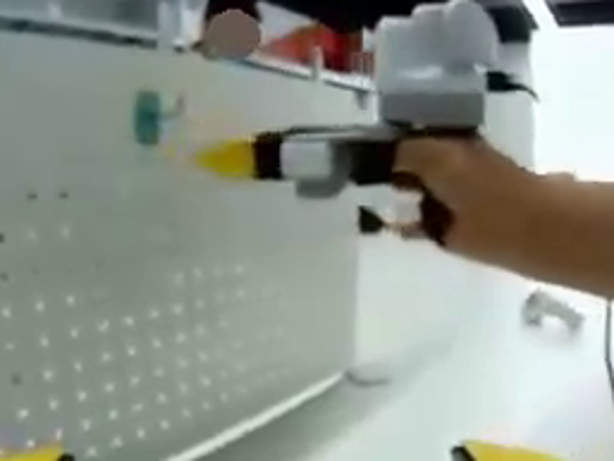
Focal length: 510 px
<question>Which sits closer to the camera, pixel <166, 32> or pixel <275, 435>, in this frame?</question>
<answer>Pixel <275, 435>, I think.</answer>
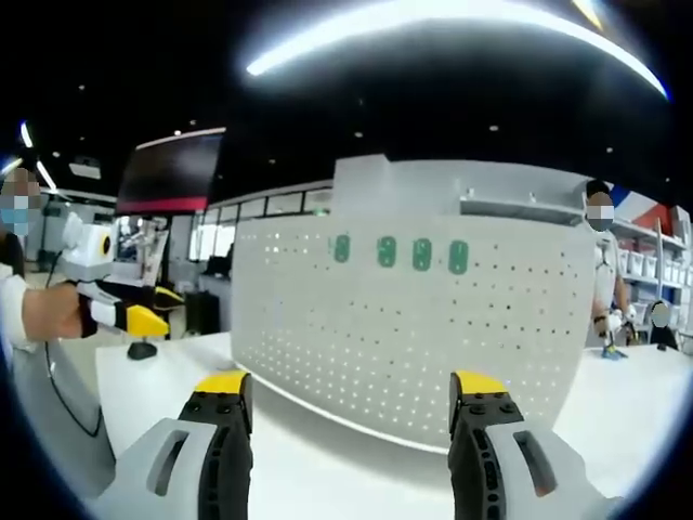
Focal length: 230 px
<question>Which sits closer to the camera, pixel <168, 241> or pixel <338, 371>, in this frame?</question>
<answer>Pixel <338, 371>, I think.</answer>
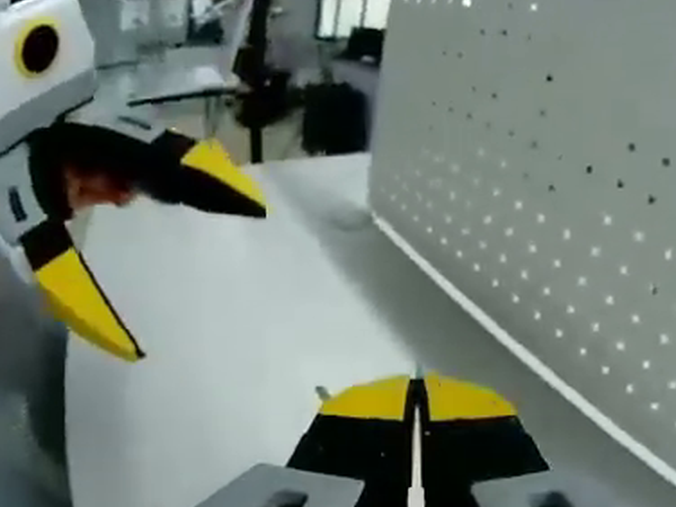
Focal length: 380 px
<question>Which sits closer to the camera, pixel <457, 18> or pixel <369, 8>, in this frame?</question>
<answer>Pixel <457, 18>, I think.</answer>
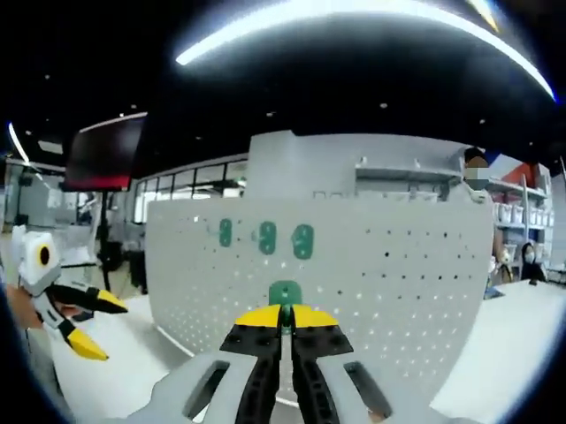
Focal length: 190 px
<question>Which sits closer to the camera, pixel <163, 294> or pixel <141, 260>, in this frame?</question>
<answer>Pixel <163, 294>, I think.</answer>
